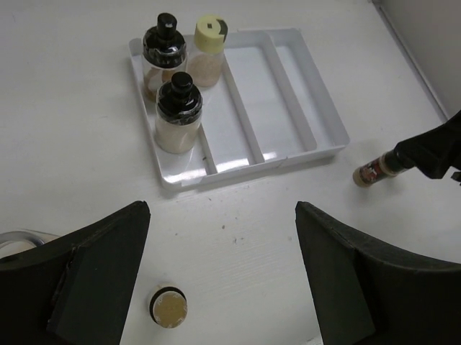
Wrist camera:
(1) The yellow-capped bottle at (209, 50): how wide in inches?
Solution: Just about 2.0 in.
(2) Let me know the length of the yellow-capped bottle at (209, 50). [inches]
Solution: Looks like 4.5 in.
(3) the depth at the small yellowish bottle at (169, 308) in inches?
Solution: 9.2 in or so.
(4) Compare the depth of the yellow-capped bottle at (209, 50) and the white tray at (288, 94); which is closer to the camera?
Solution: The yellow-capped bottle is closest.
